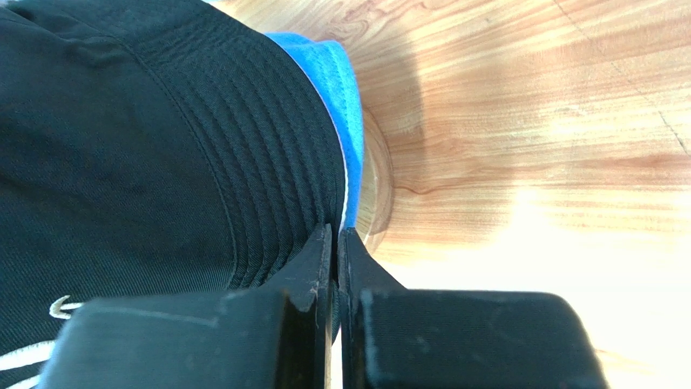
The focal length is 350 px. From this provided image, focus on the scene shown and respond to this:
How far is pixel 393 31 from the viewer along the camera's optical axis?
220 mm

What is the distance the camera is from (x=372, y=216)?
0.760ft

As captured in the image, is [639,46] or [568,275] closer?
[639,46]

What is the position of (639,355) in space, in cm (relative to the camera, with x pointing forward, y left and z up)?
(15.9, -13.7, -7.4)

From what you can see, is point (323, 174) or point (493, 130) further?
point (493, 130)

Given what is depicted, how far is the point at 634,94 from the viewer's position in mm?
147

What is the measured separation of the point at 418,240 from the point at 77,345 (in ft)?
0.70

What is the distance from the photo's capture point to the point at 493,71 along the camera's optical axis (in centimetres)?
18.4

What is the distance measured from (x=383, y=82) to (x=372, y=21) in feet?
0.14

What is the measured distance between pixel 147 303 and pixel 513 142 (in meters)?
0.19

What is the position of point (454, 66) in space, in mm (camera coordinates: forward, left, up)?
(197, -64, 72)

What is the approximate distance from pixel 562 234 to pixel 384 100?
13.1 centimetres

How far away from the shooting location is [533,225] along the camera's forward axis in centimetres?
18.1

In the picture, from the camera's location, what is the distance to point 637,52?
0.14m

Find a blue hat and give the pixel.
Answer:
(337,77)

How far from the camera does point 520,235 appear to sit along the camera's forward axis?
186 millimetres

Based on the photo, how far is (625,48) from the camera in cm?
14.7

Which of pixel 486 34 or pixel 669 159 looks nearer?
pixel 669 159
